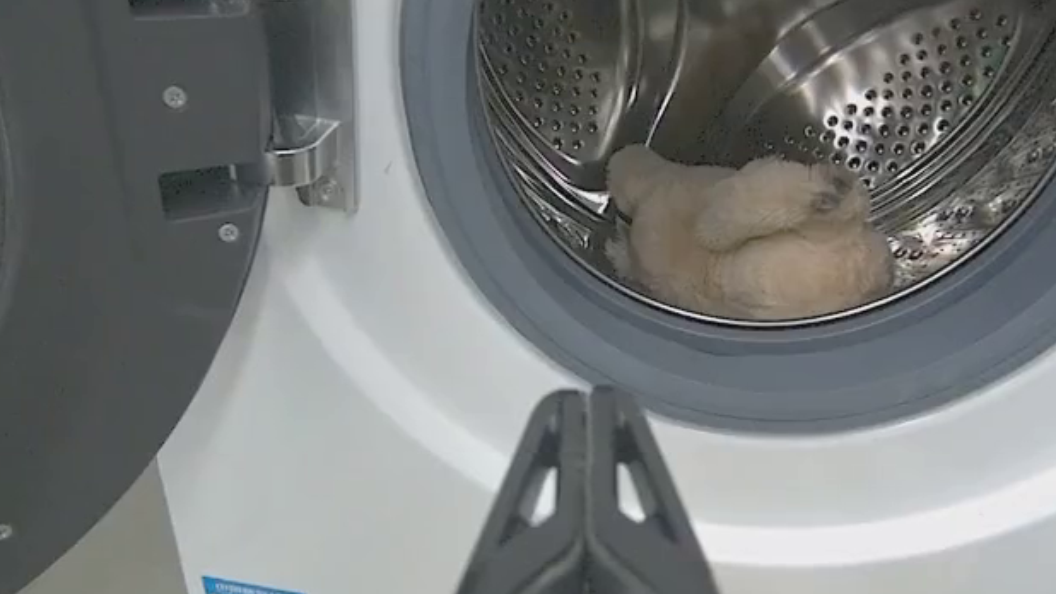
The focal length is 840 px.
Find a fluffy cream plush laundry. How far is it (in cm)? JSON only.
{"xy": [754, 244], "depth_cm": 56.6}
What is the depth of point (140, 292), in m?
0.322
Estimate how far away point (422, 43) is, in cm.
34.6
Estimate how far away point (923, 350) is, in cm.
42.6
